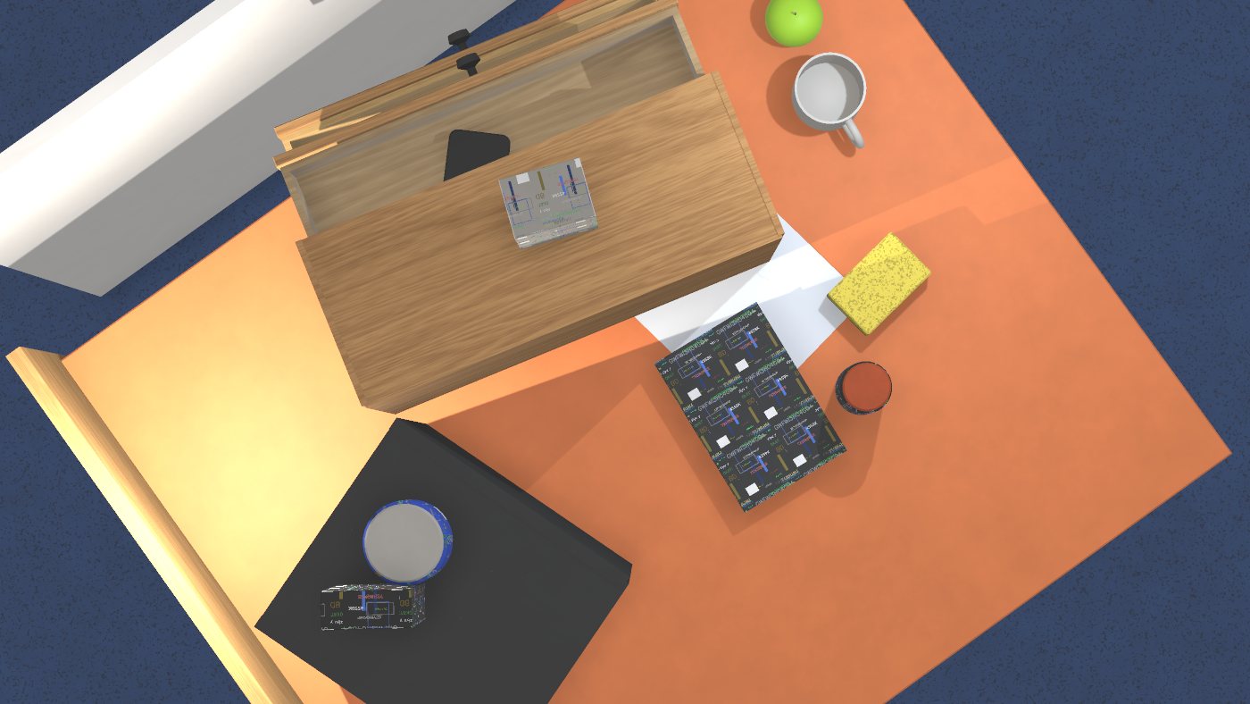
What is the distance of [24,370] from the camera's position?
3609 mm

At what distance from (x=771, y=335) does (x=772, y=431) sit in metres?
0.117

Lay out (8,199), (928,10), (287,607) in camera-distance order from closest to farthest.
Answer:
(287,607) < (8,199) < (928,10)

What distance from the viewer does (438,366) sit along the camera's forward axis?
342.8 centimetres

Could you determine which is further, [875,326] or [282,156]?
[875,326]

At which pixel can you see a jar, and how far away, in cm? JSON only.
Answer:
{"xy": [863, 388], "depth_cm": 370.1}

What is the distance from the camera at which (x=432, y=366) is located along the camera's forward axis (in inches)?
134.96

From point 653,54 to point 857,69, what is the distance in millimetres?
334

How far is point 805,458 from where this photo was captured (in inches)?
149.03

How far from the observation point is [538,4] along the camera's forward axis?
4793 millimetres

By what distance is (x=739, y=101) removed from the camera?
150.92 inches

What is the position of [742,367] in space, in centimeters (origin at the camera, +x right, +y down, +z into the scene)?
(14.2, 1.9, 379.0)

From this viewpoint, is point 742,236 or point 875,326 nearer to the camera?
point 742,236

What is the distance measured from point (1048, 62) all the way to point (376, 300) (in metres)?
1.681

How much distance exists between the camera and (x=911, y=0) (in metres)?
4.788

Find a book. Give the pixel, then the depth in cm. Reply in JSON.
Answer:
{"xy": [750, 406], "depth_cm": 378.8}

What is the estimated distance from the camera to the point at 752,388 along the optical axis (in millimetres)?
3789

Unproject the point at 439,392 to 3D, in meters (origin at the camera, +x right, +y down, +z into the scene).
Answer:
(-0.222, 0.049, 3.737)

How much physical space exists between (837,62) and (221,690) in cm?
155.3
